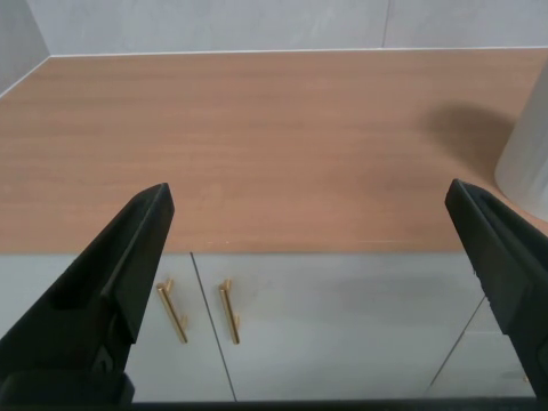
(1) Please report the distance between the lens and pixel (528, 31).
Solution: 794mm
(2) Is pixel (233, 170) more distant from the camera than 830mm?
Solution: no
(3) Give the depth of pixel (234, 66) relative to the camera.
Solution: 782mm
